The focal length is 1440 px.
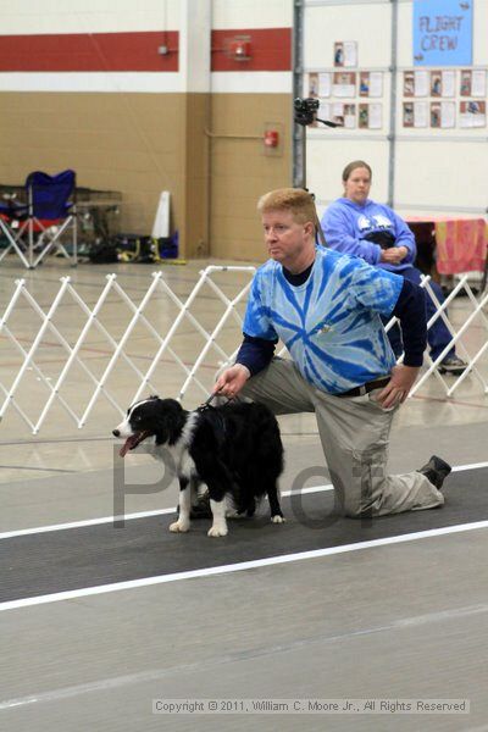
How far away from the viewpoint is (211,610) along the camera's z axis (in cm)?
420

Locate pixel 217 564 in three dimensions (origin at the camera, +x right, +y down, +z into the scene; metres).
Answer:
(-0.08, 0.64, 4.66)

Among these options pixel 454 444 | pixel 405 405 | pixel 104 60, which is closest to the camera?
pixel 454 444

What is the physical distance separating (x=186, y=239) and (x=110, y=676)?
1252 centimetres

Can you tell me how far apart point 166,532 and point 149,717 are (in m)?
1.70

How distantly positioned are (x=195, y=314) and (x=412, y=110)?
3.95m

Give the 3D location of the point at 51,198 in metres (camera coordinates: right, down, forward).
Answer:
(-1.99, -1.74, 14.95)

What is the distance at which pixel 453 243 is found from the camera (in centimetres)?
1243

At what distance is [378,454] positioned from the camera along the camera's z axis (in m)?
5.15

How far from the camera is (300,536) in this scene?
5.01 meters

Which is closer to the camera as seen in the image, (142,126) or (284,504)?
(284,504)

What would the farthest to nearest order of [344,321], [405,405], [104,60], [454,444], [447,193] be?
[104,60]
[447,193]
[405,405]
[454,444]
[344,321]

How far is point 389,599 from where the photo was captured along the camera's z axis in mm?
4285

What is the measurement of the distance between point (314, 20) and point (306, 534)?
35.6 ft

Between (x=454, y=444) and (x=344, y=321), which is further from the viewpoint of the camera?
(x=454, y=444)

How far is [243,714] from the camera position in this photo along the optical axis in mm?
3408

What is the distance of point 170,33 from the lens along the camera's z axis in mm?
15852

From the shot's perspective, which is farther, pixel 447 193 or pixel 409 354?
pixel 447 193

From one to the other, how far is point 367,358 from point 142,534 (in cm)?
101

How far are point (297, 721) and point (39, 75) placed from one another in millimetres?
14728

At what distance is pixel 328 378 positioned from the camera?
514cm

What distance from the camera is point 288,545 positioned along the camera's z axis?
489 cm

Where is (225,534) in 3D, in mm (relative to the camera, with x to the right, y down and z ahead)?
(-65, 584, 4992)
